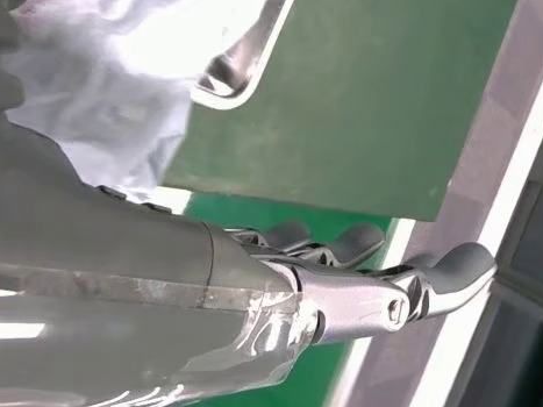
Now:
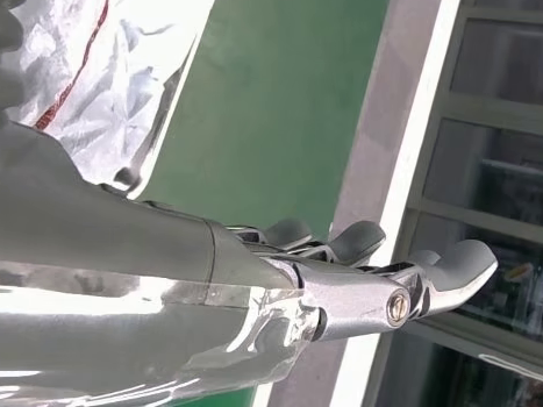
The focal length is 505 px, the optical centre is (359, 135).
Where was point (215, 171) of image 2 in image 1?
[333, 100]
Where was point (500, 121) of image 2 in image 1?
out of view
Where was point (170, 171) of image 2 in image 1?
[286, 93]
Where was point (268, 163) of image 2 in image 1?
[388, 100]
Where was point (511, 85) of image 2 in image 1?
out of view
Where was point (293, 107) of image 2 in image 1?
[421, 42]
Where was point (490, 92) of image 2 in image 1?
out of view
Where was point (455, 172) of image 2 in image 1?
out of view
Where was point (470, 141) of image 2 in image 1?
out of view
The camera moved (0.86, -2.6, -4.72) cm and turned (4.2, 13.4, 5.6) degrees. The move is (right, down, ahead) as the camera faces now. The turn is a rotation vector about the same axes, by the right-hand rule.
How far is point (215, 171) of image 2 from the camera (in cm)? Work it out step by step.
In image 1: (333, 100)
Lens distortion: small
Corrected for the turn = (333, 100) rotated by (-4.2, -13.4, -5.6) degrees = (210, 145)
Parallax in y = 145 - 171 = -26 px
Pixels from centre = 145 - 135 = 10 px
Depth = (focal length × move down - pixels from centre × move ahead) / parallax = (505 × (-2.6) - 10 × (-4.72)) / (-26) = (-1313 - (-47.2)) / (-26) = -1265.8 / (-26) = 48.7 cm
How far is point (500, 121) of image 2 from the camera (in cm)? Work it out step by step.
In image 1: out of view, so can't triangulate
Depth by eye ≈ 283.4 cm
